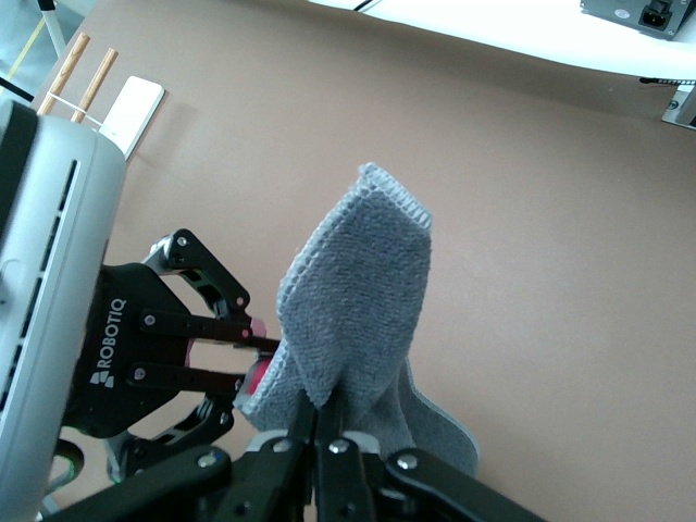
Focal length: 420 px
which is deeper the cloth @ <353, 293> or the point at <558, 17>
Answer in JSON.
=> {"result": "point at <558, 17>"}
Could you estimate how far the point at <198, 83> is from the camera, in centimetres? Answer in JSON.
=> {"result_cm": 79.1}
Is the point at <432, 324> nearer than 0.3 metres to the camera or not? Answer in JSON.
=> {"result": false}
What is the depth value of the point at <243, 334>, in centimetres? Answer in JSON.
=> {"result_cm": 26.0}
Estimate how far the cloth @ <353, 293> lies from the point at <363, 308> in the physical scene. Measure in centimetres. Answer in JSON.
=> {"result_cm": 0.7}
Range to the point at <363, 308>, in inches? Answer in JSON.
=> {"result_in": 6.2}
